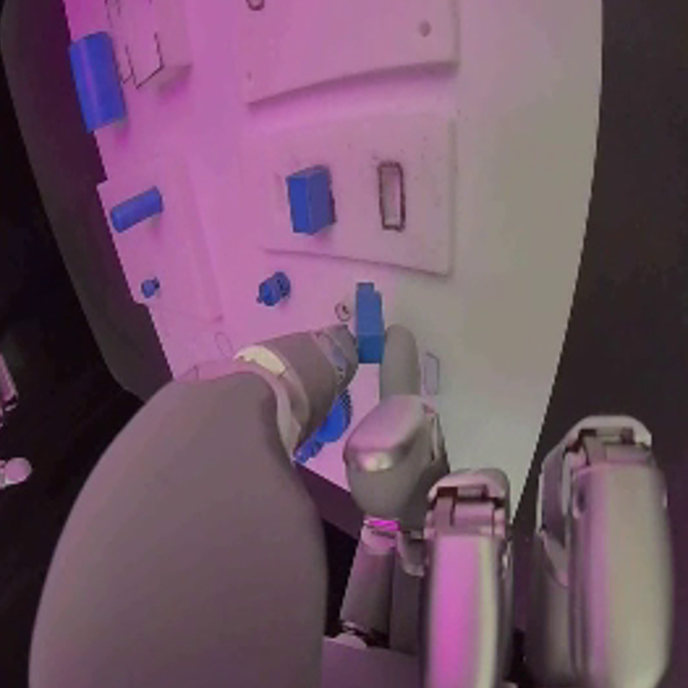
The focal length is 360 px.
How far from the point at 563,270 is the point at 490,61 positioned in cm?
6.9

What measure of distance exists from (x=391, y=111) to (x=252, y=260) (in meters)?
0.127

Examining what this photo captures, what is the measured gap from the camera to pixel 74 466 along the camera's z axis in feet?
2.865

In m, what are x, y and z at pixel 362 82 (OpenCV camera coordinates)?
(0.008, -0.091, 0.144)

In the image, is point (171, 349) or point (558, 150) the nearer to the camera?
point (558, 150)

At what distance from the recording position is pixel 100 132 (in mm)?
266

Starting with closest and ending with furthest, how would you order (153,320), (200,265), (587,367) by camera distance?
(587,367) < (200,265) < (153,320)

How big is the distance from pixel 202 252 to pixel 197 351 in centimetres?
11.6

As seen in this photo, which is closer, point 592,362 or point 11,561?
point 592,362

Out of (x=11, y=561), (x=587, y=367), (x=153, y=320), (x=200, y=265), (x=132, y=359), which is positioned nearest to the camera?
(x=587, y=367)

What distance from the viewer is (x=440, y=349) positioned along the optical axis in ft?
0.596

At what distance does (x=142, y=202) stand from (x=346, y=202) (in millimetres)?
156

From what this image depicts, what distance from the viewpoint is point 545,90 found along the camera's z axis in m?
0.107

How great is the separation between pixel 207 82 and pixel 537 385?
220 millimetres

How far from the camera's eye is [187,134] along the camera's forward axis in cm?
21.3

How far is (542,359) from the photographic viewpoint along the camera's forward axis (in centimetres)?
15.0

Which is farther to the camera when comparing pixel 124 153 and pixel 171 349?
pixel 171 349

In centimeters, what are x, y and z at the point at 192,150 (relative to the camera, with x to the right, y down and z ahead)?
(-9.7, -10.7, 21.7)

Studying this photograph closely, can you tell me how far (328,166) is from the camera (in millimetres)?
165

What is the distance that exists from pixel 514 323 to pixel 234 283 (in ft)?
0.622

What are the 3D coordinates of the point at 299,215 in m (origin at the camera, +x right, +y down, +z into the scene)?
(-0.020, -0.048, 0.163)

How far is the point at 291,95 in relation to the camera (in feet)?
0.539

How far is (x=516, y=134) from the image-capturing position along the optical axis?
0.120 m
